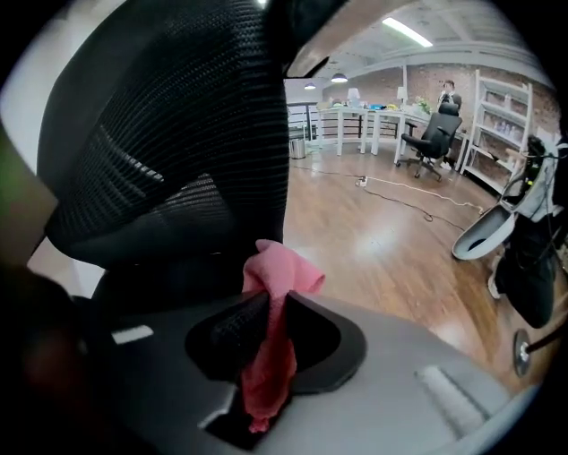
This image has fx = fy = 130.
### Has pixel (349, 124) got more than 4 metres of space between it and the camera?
No

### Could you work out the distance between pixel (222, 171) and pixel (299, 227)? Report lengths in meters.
Estimated: 0.816 metres.

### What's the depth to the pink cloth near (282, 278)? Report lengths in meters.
Roughly 0.115 metres from the viewpoint.

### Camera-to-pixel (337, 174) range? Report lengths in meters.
About 1.451 metres from the camera.

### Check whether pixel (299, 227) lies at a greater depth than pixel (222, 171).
Yes

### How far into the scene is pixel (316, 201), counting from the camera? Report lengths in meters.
1.093 metres, roughly.

